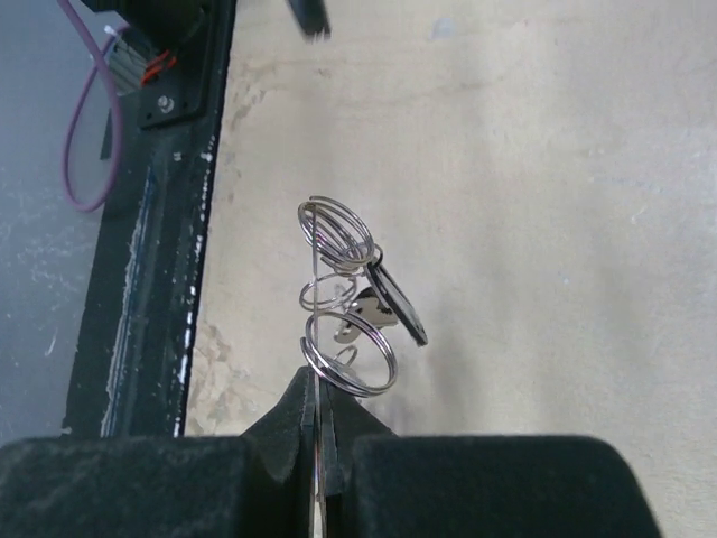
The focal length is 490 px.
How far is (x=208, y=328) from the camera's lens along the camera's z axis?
1.101 ft

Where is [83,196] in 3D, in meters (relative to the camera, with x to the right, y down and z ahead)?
(-0.250, -0.066, 0.425)

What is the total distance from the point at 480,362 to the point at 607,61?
0.183 metres

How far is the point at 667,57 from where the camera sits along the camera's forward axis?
10.62 inches

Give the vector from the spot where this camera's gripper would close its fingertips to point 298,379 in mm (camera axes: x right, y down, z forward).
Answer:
(-3, 0, -22)

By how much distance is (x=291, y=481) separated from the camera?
0.146ft

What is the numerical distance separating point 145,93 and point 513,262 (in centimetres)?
35.1

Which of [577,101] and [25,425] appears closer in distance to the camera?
[577,101]

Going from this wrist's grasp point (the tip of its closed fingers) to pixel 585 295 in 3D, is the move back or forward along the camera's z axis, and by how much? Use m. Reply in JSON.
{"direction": "forward", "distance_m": 0.103}

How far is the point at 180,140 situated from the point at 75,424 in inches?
9.40

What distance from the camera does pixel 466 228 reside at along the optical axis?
0.285 meters

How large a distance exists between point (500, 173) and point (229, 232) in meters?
0.191

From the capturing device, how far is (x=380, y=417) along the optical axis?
0.891ft

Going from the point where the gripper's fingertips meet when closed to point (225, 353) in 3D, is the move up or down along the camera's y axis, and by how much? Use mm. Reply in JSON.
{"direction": "down", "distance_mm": 29}

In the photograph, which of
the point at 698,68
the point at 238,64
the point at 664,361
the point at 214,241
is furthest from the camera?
the point at 238,64

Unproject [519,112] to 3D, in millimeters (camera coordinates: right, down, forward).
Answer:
(94, -92, 293)

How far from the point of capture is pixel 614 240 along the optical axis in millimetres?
253

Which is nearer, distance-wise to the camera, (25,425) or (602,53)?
(602,53)

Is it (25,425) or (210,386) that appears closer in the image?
(210,386)

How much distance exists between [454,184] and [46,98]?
458 mm

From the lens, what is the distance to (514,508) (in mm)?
32

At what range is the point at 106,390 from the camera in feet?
1.139

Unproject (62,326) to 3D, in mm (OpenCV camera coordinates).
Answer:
(-246, 48, 385)

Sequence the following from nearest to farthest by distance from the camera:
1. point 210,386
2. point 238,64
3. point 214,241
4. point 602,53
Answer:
point 602,53, point 210,386, point 214,241, point 238,64

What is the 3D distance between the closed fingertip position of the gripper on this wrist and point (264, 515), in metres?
0.105

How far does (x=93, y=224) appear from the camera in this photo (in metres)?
0.407
